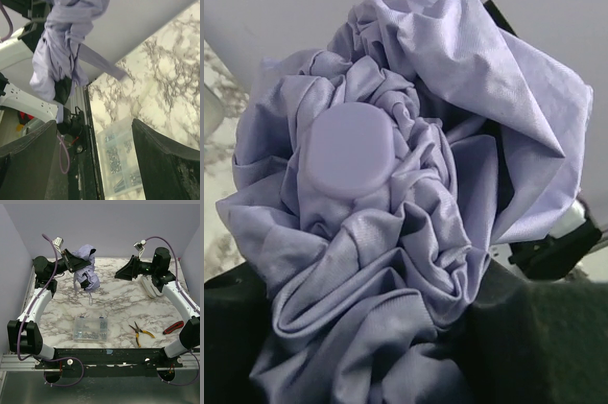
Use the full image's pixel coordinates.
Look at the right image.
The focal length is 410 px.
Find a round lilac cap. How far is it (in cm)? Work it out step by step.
Pixel: (347, 148)
Edge pixels: (310, 137), (393, 165)
Size in pixels = √((393 − 310)² + (165 − 137)²) = 88 px
Physical size ≈ 1.8 cm
Depth = focal length × physical size / size in pixels = 410 × 1.8 / 88 = 8.4 cm
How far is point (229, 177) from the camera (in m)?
0.674
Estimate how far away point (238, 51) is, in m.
0.836
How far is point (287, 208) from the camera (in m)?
0.092
